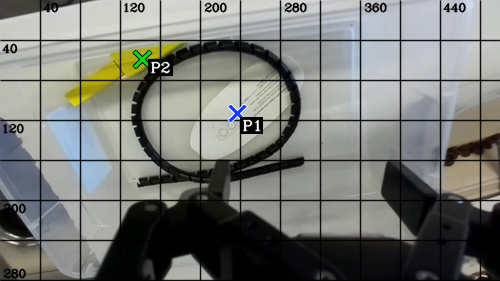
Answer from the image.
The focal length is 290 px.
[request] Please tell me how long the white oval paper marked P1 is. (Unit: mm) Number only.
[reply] 126
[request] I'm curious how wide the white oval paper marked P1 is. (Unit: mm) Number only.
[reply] 62
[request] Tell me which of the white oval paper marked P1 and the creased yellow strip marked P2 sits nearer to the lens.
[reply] creased yellow strip
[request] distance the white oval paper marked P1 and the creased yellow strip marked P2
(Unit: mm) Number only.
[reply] 107
